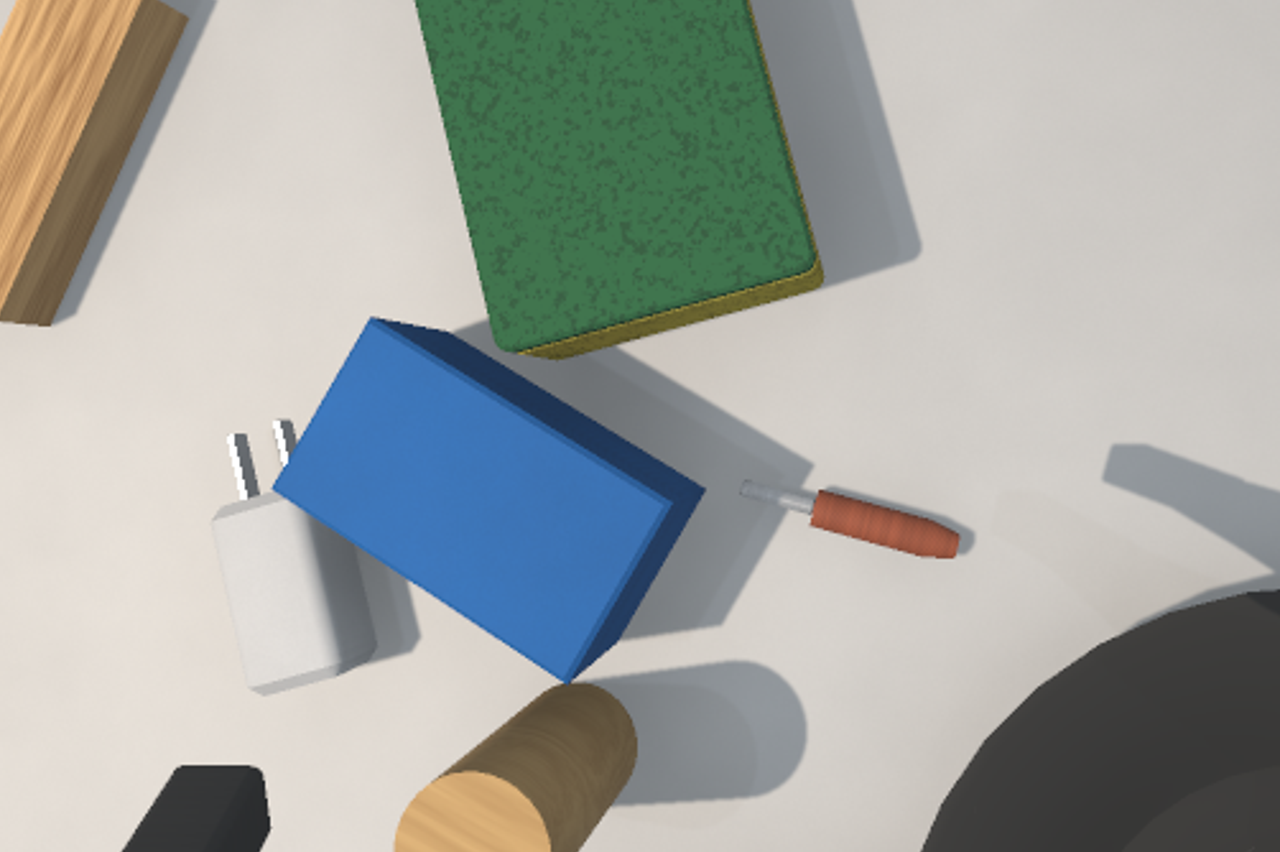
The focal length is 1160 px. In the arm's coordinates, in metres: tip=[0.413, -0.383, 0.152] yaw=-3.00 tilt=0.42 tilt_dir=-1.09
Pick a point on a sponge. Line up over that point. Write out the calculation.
Sponge: at (603, 85)
Spot straight below the gripper: (862, 562)
Offset right in the picture ≈ -0.054 m
Offset up in the picture ≈ 0.107 m
Picture right, in the arm's axes = (cos(yaw), sin(yaw)) = (cos(-3.00), sin(-3.00)) = (-0.990, -0.141)
Picture up, in the arm's axes = (-sin(yaw), cos(yaw)) = (0.141, -0.990)
Move = offset right * picture right + offset up * picture up = -0.054 * (-0.990, -0.141) + 0.107 * (0.141, -0.990) = (0.069, -0.098) m
New position = tip + move = (0.413, -0.383) + (0.069, -0.098) = (0.482, -0.481) m
Length of the move = sqrt(0.069^2 + (-0.098)^2) = 0.120 m
Lined up to begin with (within 0.02 m)? 0.120 >= 0.02, so no
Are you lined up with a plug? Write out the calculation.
Plug: at (863, 521)
Spot straight below the gripper: (862, 562)
Offset right in the picture ≈ 0.000 m
Offset up in the picture ≈ 0.010 m
Picture right, in the arm's axes = (cos(yaw), sin(yaw)) = (cos(-3.00), sin(-3.00)) = (-0.990, -0.141)
Picture up, in the arm's axes = (-sin(yaw), cos(yaw)) = (0.141, -0.990)
Move = offset right * picture right + offset up * picture up = 0.000 * (-0.990, -0.141) + 0.010 * (0.141, -0.990) = (0.001, -0.010) m
New position = tip + move = (0.413, -0.383) + (0.001, -0.010) = (0.414, -0.393) m
Length of the move = sqrt(0.001^2 + (-0.010)^2) = 0.010 m
Lined up (within 0.02 m)? 0.010 < 0.02, so yes
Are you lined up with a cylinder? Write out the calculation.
Cylinder: at (513, 809)
Spot straight below the gripper: (862, 562)
Offset right in the picture ≈ -0.062 m
Offset up in the picture ≈ -0.037 m
Picture right, in the arm's axes = (cos(yaw), sin(yaw)) = (cos(-3.00), sin(-3.00)) = (-0.990, -0.141)
Picture up, in the arm's axes = (-sin(yaw), cos(yaw)) = (0.141, -0.990)
Move = offset right * picture right + offset up * picture up = -0.062 * (-0.990, -0.141) + (-0.037) * (0.141, -0.990) = (0.056, 0.045) m
New position = tip + move = (0.413, -0.383) + (0.056, 0.045) = (0.469, -0.338) m
Length of the move = sqrt(0.056^2 + 0.045^2) = 0.072 m
Lined up (within 0.02 m)? 0.072 >= 0.02, so no
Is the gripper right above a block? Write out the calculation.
Block: at (488, 493)
Spot straight below the gripper: (862, 562)
Offset right in the picture ≈ -0.076 m
Offset up in the picture ≈ 0.018 m
Picture right, in the arm's axes = (cos(yaw), sin(yaw)) = (cos(-3.00), sin(-3.00)) = (-0.990, -0.141)
Picture up, in the arm's axes = (-sin(yaw), cos(yaw)) = (0.141, -0.990)
Move = offset right * picture right + offset up * picture up = -0.076 * (-0.990, -0.141) + 0.018 * (0.141, -0.990) = (0.078, -0.007) m
New position = tip + move = (0.413, -0.383) + (0.078, -0.007) = (0.491, -0.390) m
Length of the move = sqrt(0.078^2 + (-0.007)^2) = 0.078 m
Lined up (within 0.02 m)? 0.078 >= 0.02, so no
